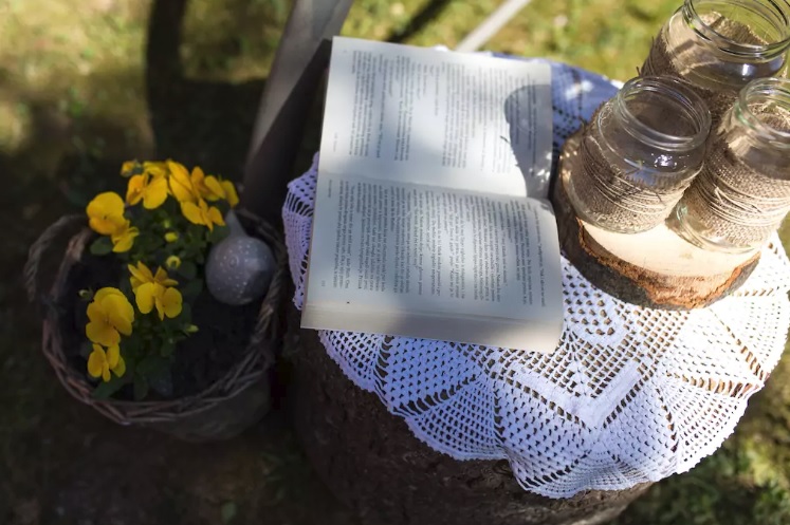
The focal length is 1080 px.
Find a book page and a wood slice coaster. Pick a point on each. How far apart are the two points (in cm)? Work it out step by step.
Book page: at (429, 259), depth ≈ 82.9 cm
Wood slice coaster: at (644, 257), depth ≈ 82.3 cm
Gap across the image ≈ 16.4 cm
Depth gap = 82.9 - 82.3 = 0.6 cm
Total distance = sqrt(gap across the image^2 + depth gap^2) = sqrt(16.4^2 + 0.6^2) = 16.4 cm
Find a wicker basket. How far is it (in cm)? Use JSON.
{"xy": [187, 410], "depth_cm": 96.5}
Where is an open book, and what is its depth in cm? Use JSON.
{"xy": [435, 200], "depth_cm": 86.6}
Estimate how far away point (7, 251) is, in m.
1.249
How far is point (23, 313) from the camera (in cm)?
121.3
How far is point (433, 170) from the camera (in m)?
0.892
